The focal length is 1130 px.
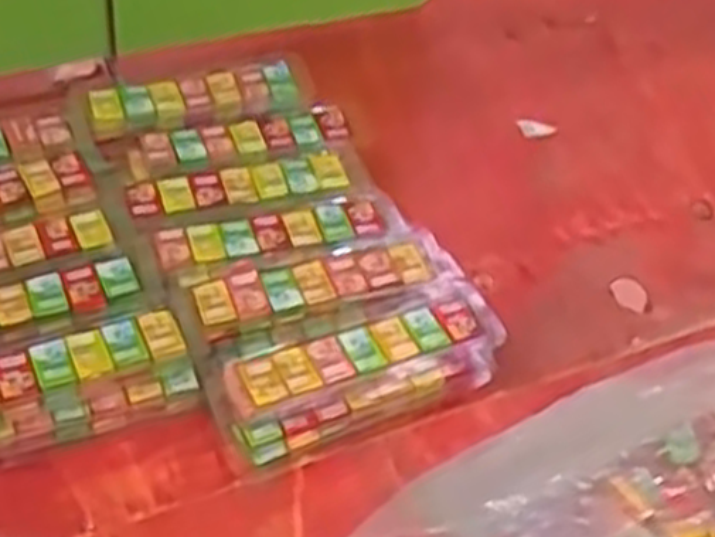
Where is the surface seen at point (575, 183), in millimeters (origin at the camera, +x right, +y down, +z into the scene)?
(135, -53, 702)

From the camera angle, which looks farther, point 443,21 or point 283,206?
point 443,21

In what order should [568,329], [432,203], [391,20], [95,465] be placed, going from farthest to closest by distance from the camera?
[391,20] → [432,203] → [568,329] → [95,465]

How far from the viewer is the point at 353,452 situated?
54.0cm

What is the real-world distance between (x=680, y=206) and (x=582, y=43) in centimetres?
17.3

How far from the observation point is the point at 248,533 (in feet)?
1.652

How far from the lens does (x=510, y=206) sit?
682 mm

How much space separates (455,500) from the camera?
0.466 meters

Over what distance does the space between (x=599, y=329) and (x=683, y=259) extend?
8.3cm

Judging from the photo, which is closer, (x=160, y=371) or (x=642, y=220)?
(x=160, y=371)

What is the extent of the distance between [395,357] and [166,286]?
0.398 feet

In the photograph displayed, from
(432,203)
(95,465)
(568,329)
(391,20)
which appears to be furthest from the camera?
(391,20)

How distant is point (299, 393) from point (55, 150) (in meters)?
0.220

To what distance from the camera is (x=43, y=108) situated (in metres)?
0.667

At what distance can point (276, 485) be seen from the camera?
52.1 cm

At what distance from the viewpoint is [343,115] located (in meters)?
0.686

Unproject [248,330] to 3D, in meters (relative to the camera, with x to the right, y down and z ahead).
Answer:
(-0.053, 0.030, 0.553)

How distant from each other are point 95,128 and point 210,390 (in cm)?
19.2

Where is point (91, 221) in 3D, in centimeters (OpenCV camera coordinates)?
(-13.7, -2.4, 58.7)

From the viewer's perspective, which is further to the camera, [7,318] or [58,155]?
[58,155]

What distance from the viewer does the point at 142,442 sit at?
537 millimetres

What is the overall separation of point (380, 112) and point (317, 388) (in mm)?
264

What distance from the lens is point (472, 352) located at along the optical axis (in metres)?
0.555
